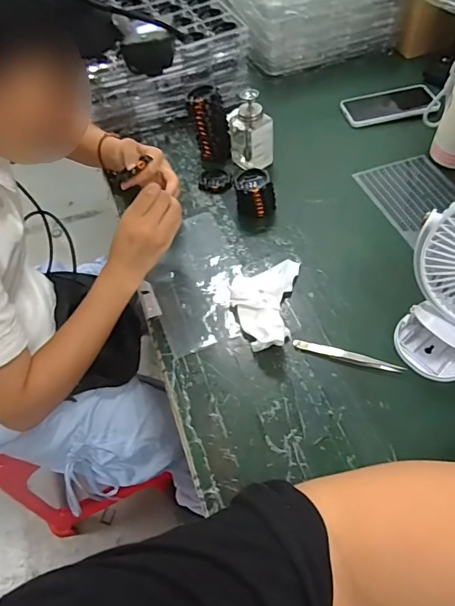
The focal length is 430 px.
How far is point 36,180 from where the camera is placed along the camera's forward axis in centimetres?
182.3

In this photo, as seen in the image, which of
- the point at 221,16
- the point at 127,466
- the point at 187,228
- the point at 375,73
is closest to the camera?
the point at 187,228

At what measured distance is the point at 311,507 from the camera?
0.824 ft

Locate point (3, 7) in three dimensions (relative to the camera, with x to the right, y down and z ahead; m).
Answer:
(-0.190, -0.253, 0.382)

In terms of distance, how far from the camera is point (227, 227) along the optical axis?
25.92 inches

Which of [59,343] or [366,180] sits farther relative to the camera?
[366,180]

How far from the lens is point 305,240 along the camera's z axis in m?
0.631

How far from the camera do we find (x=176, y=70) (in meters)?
0.755

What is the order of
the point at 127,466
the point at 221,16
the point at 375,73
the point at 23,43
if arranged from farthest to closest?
the point at 375,73, the point at 221,16, the point at 127,466, the point at 23,43

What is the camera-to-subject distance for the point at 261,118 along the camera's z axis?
2.226 feet

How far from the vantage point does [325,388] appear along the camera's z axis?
0.486m

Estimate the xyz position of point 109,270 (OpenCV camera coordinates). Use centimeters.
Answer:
(-14.7, -4.1, 55.3)

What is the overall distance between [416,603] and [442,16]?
3.350ft

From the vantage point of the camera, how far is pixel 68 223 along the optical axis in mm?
2017

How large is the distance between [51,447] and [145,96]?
0.619 meters

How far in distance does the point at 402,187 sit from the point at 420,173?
0.153ft

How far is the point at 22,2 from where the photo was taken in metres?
0.387

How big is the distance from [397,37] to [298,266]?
2.255 ft

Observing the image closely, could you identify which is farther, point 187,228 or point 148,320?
point 187,228

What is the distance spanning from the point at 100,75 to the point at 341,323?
0.559m

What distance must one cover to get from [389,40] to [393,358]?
0.792 m

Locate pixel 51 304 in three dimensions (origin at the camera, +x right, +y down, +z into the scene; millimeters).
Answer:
(-294, 2, 743)
